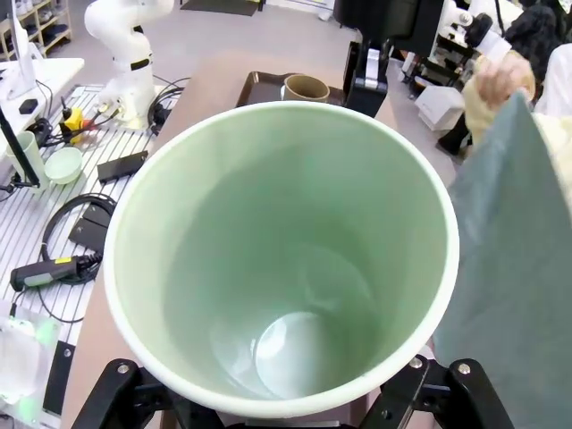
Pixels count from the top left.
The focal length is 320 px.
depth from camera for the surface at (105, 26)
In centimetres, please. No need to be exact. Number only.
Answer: 61
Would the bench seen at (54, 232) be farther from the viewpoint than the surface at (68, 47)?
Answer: no
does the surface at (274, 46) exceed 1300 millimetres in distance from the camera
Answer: yes
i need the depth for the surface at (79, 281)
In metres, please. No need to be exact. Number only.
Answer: 0.59
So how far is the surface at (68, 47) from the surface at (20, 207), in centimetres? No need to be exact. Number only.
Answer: 296
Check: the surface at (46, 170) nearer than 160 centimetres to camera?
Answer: yes
